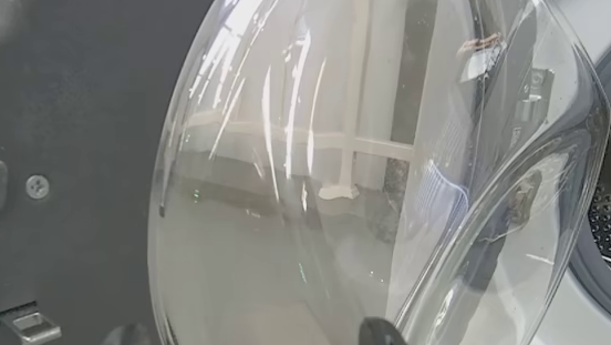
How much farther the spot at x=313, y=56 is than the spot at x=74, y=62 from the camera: 0.050 metres.
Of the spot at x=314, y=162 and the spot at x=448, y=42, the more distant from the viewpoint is the spot at x=448, y=42.
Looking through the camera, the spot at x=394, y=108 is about 0.212 metres away.
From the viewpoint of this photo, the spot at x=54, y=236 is 0.149 metres away.
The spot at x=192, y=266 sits 0.191 metres from the camera.
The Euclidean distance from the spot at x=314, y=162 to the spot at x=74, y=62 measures 0.084 metres.
